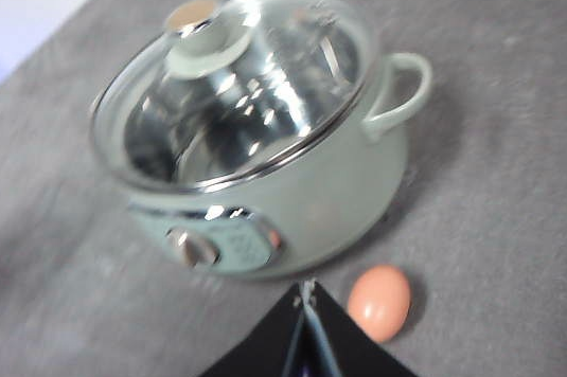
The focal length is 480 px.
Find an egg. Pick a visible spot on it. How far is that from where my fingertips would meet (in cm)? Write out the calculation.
Where the fingertips would meet: at (305, 295), depth ≈ 13.4 cm
Egg: at (379, 301), depth ≈ 33.3 cm
Forward = object depth − fingertip depth = 33.3 − 13.4 = 19.9 cm
Right of the fingertips ≈ 5.1 cm
Down from the fingertips ≈ 4.3 cm
Distance = √(forward² + right² + down²) = √(19.9² + 5.1² + 4.3²) = 21.0 cm
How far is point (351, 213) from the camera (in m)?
0.358
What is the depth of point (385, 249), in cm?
40.1
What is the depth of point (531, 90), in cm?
45.7
